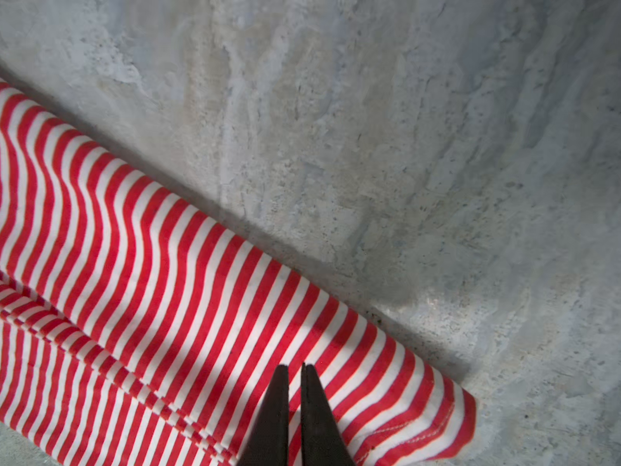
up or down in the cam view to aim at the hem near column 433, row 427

Down

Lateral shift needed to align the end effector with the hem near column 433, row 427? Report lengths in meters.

0.057m to the right

